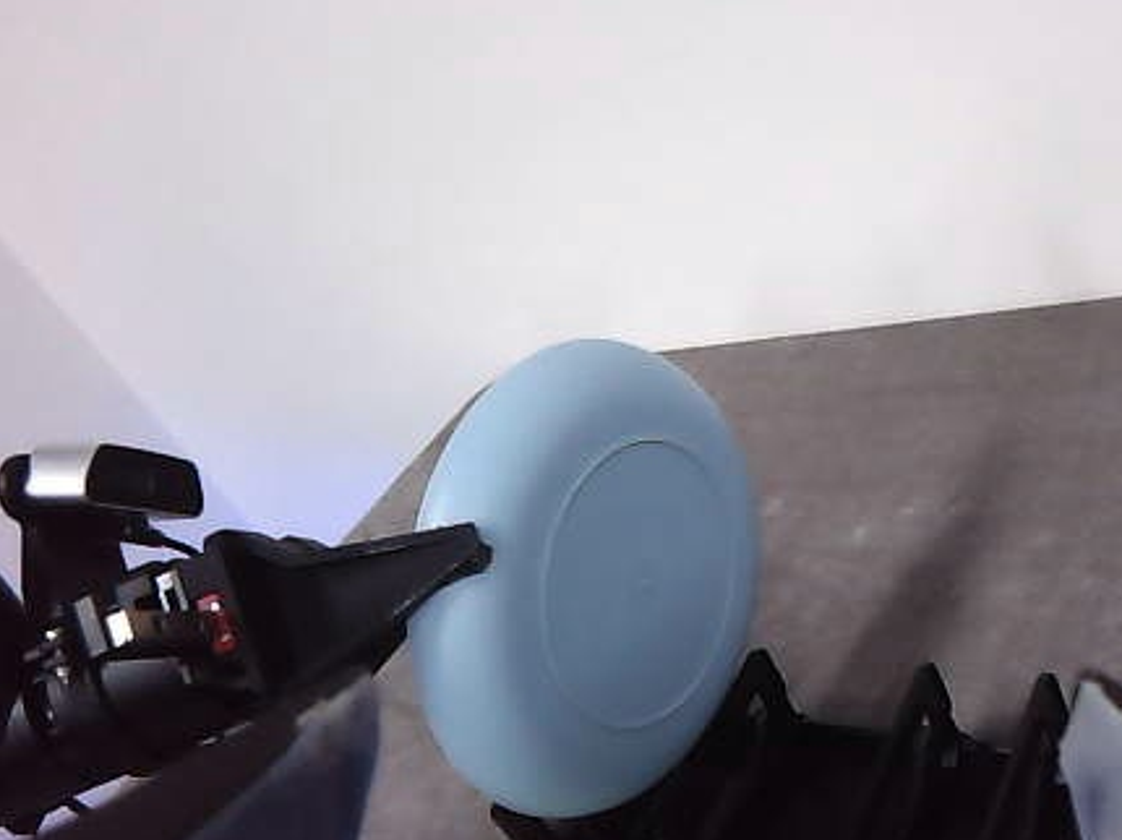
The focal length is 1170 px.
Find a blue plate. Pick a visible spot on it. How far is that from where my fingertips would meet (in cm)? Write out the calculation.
Where the fingertips would meet: at (724, 698), depth ≈ 13.4 cm
Blue plate: at (575, 669), depth ≈ 42.5 cm
Forward = object depth - fingertip depth = 42.5 - 13.4 = 29.1 cm
Right of the fingertips ≈ -5.4 cm
Down from the fingertips ≈ 4.6 cm
Straight-line distance = √(forward² + right² + down²) = √(29.1² + (-5.4)² + 4.6²) = 30.0 cm
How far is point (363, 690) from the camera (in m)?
0.135
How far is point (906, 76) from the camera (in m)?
0.758
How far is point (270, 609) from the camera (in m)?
0.352
